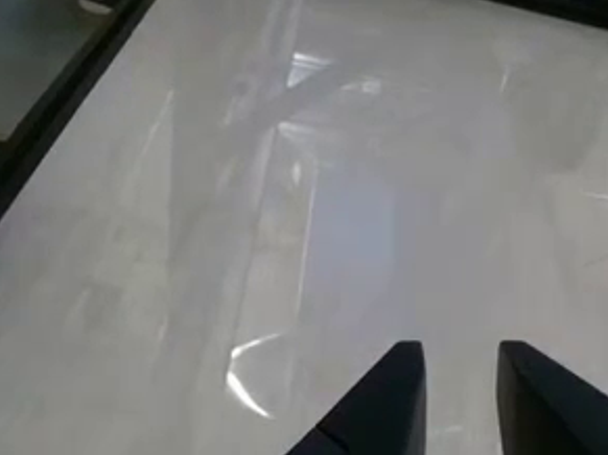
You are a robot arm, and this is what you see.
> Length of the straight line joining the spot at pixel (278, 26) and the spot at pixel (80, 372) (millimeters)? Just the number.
303
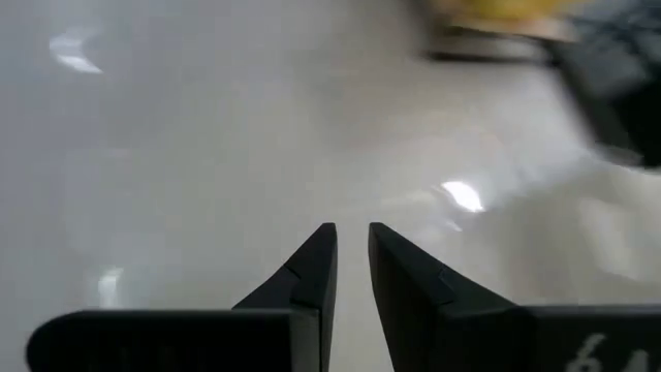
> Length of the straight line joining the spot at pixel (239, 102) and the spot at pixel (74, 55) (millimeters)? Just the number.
98
